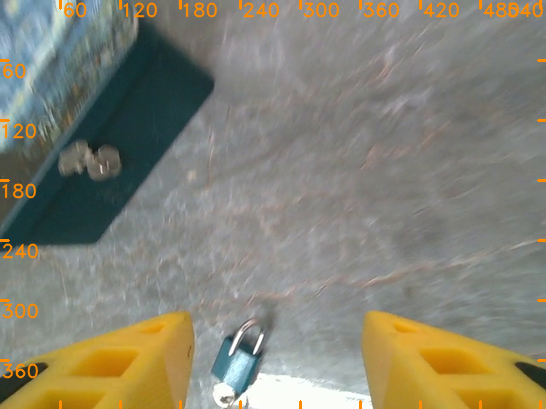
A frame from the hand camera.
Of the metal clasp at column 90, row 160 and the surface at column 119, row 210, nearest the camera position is the metal clasp at column 90, row 160.
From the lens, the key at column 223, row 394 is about 0.208 meters away.
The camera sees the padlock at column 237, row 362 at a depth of 0.195 meters.
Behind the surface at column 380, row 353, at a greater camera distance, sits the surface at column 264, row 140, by 0.136 meters.
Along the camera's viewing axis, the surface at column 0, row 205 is 0.193 meters out.
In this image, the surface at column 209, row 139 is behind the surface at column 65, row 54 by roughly 0.048 meters.
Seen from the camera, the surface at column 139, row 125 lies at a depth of 0.210 meters.
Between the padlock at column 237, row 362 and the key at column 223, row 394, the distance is 0.031 meters.
